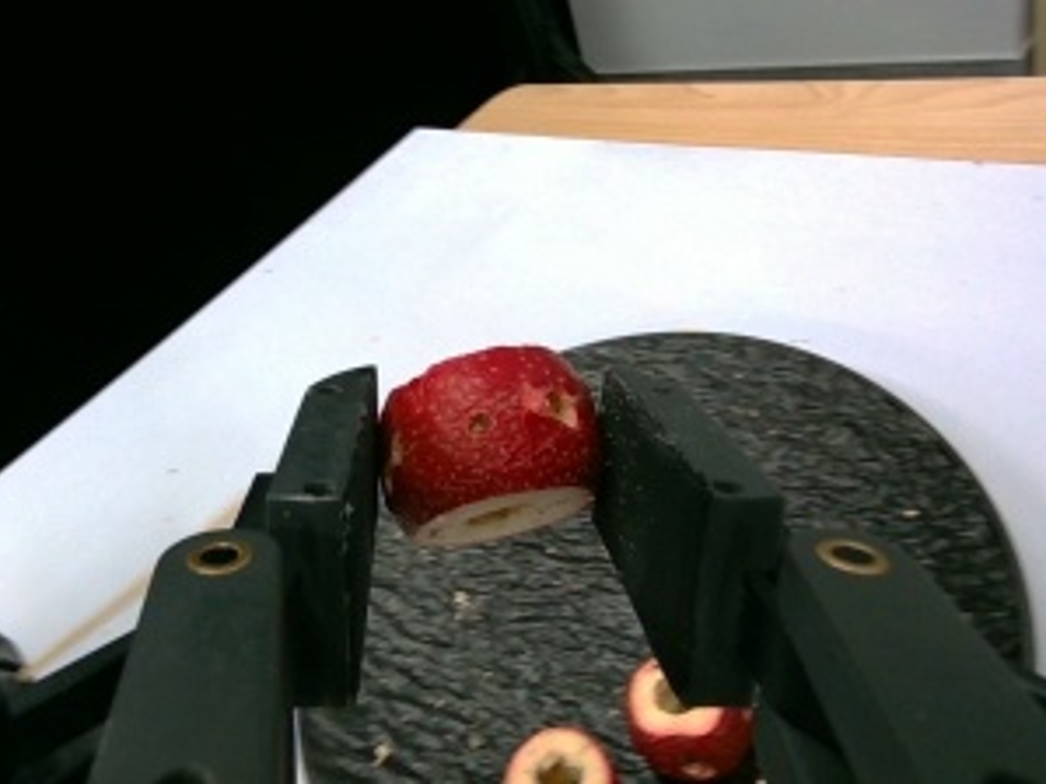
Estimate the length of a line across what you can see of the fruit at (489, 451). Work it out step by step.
Actual size: about 2.4 cm
Endpoints: (465, 353), (510, 533)
Size in the image = sqrt((510 - 465)^2 + (533 - 353)^2) = 186 px
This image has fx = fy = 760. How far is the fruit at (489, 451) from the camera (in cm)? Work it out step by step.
Depth = focal length * actual size / size in the image = 760 * 2.4 / 186 = 9.8 cm
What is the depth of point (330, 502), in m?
0.069
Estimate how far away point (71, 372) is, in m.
0.989
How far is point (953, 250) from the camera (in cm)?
27.9
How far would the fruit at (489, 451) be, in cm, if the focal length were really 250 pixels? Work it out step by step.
Depth = focal length * actual size / size in the image = 250 * 2.4 / 186 = 3.2 cm
